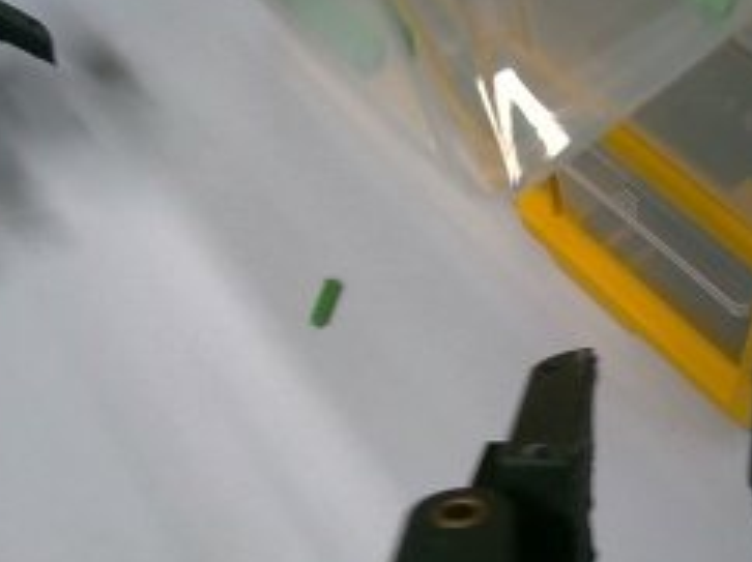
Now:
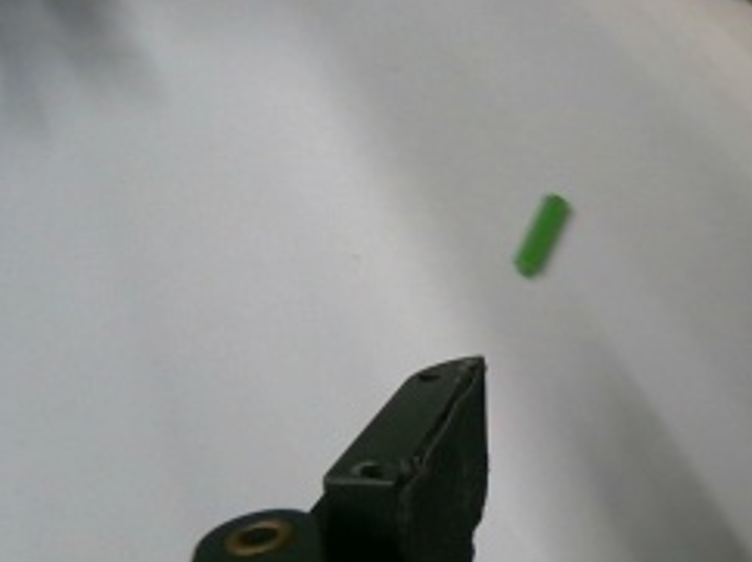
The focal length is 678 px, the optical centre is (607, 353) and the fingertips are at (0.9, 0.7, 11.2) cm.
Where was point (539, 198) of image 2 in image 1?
[322, 280]
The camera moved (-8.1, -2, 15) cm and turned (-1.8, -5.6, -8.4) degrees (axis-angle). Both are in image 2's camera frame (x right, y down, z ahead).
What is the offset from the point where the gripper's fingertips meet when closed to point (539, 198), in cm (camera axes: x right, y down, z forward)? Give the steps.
Same point in image 1: (322, 280)
Lens distortion: small
Corrected for the turn = (322, 280) rotated by (1.8, 5.6, 8.4) degrees = (410, 226)
Parallax in x = 410 - 539 = -129 px
Pixels from centre = 410 - 607 = -197 px
Depth = (focal length · move right - pixels from centre · move ahead) / parallax = (678 · (-8.1) - (-197) · 15) / (-129) = (-5491.8 - (-2955)) / (-129) = -2536.8 / (-129) = 19.7 cm
Right of the camera = (x - centre x) · depth / focal length = (539 - 607) · 19.7 / 678 = -2.0 cm
Down from the camera = (y - centre y) · depth / focal length = (198 - 353) · 19.7 / 678 = -4.5 cm
Offset = (right, down, depth) - fingertips = (-2.0, -4.5, 19.7) - (0.9, 0.7, 11.2) = (-2.9, -5.2, 8.5) cm
If I closed now, would that point be between the fingertips? no
